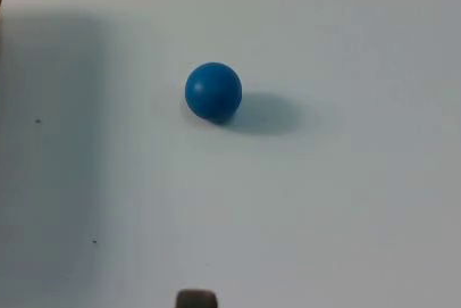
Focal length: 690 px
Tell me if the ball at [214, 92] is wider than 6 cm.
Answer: No
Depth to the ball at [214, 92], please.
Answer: 49.7 cm, roughly.
